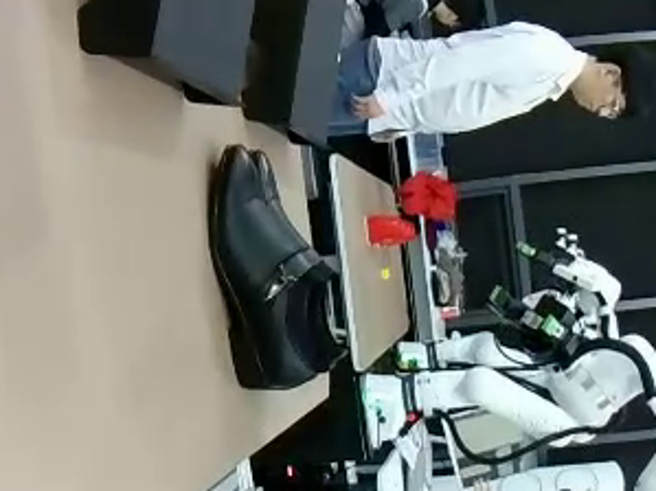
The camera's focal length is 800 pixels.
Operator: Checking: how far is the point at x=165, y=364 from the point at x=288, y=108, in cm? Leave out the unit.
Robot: 43.2
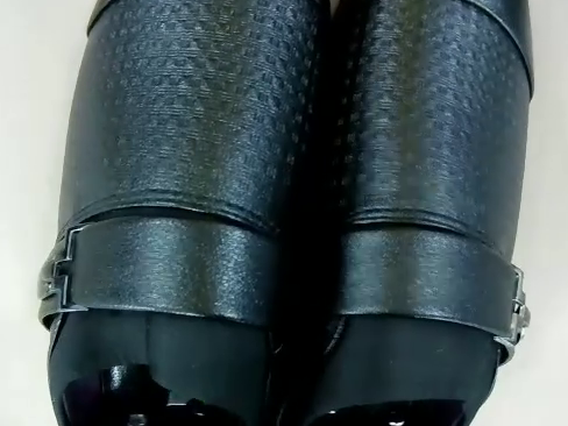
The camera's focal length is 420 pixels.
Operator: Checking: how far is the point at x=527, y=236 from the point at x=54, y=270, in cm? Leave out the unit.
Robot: 19.7
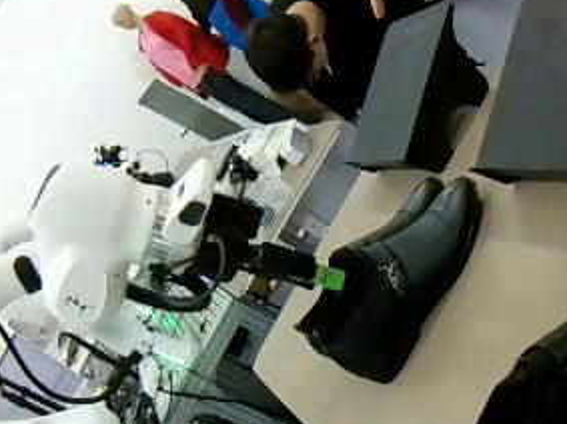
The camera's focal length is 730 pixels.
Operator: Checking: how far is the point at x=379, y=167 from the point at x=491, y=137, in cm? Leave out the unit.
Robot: 34.1
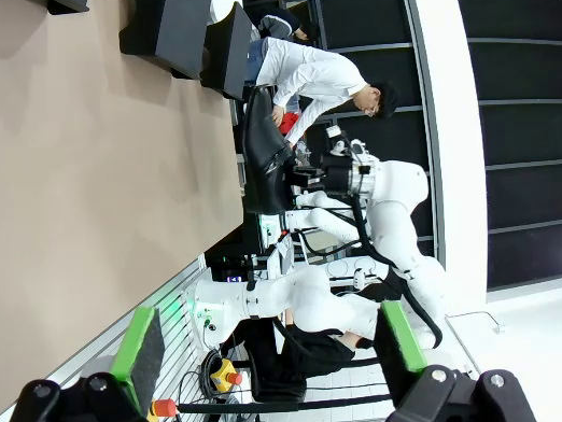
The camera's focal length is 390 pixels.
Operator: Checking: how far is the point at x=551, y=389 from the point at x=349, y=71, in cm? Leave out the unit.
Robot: 298.5
